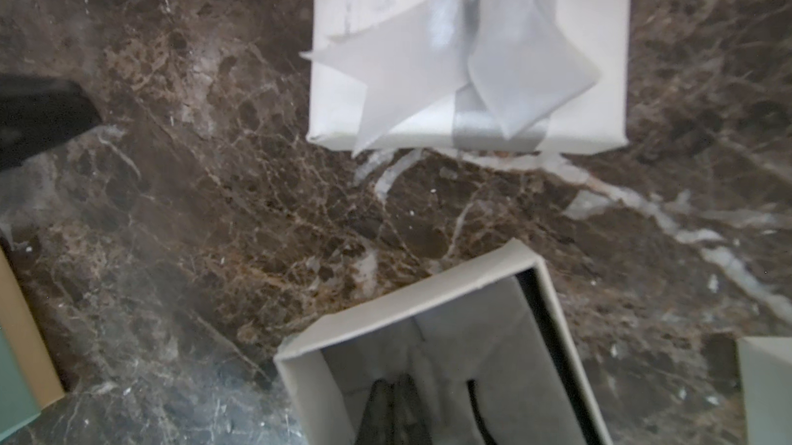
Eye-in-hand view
to reach the grey bow at (480,39) the gripper should move how much each direction in its frame -> 1.8 centimeters to the right, 8.7 centimeters up, 1.3 centimeters forward
